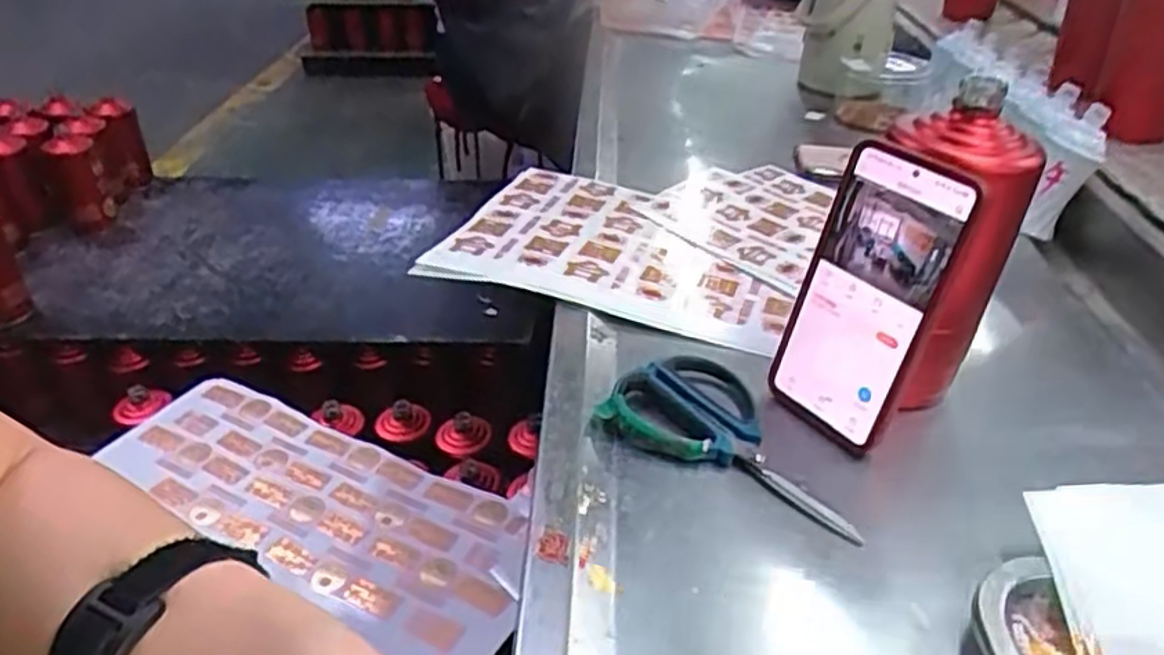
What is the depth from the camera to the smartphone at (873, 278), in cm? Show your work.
Opposite edges: (930, 159), (816, 430)
Actual size across the view ≈ 16.7 cm
Size in pixels = √((930 − 816)² + (430 − 159)²) = 294 px
Focal length ≈ 830 px
Depth = focal length × actual size ÷ size in pixels = 830 × 16.7 ÷ 294 = 47.1 cm
